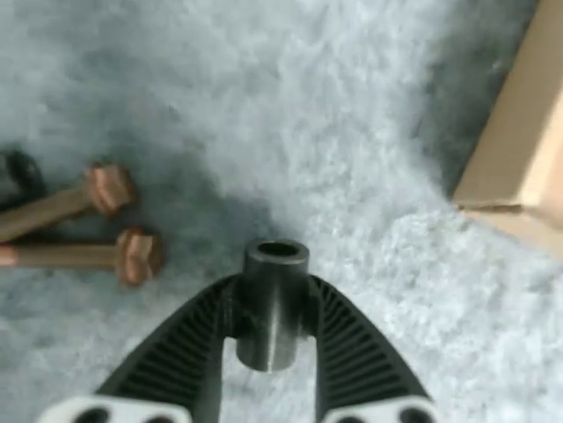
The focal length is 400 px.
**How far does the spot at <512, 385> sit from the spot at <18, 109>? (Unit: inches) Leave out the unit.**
7.6

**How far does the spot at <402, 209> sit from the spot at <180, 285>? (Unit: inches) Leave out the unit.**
3.2

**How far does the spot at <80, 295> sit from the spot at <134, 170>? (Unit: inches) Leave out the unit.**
1.8

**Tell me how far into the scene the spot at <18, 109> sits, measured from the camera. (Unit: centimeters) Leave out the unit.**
13.3

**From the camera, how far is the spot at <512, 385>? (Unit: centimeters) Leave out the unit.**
13.8

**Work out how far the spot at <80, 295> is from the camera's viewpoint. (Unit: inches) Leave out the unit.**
5.4

